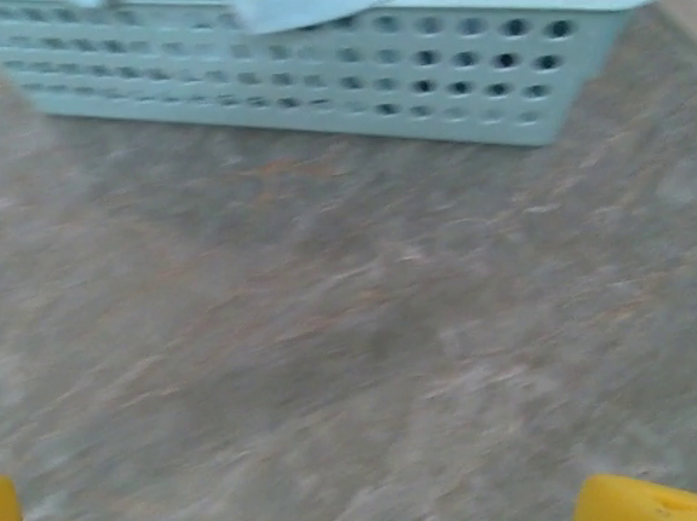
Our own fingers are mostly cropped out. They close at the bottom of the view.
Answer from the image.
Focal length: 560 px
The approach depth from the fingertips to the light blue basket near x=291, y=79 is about 18.8 centimeters.
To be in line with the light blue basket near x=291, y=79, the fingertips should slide 0.2 centimeters to the left.
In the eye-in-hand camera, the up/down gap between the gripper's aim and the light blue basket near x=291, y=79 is 5.1 centimeters up.
